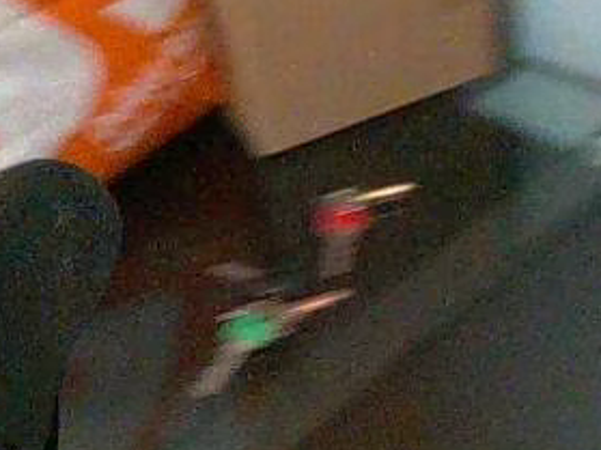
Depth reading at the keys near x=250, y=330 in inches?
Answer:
17.2
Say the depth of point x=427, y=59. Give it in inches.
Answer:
21.6
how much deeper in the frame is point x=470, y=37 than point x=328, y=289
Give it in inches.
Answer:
4.0
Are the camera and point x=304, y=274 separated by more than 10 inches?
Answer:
Yes
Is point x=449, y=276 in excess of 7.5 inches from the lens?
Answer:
Yes
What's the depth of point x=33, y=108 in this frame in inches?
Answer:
18.2
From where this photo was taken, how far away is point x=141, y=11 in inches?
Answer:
19.1
